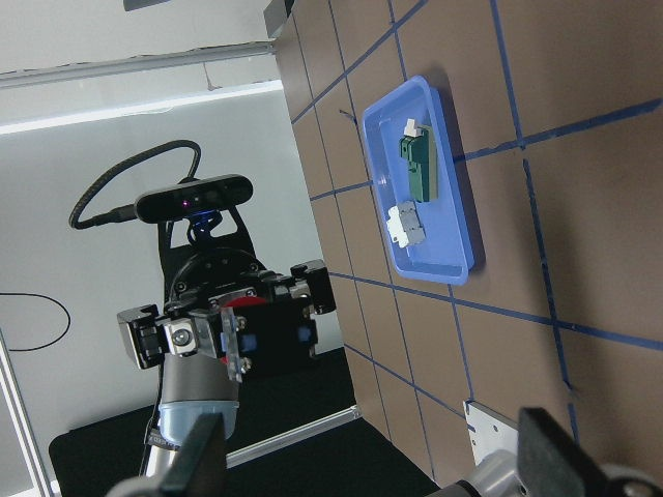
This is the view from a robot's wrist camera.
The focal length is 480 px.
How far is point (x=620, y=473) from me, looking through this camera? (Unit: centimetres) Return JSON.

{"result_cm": 59.3}

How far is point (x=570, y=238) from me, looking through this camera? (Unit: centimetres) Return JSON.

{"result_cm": 57.1}

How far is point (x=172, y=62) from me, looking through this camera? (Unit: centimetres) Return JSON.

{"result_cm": 135.5}

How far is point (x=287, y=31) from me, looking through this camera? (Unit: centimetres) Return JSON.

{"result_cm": 125.3}

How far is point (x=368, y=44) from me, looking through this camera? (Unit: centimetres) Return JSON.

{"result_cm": 89.2}

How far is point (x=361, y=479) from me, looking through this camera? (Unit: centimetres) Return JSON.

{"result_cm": 190.4}

